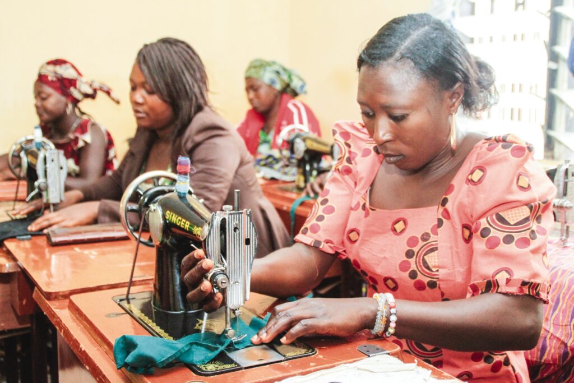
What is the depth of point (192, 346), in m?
1.098
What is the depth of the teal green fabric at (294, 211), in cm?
322.3
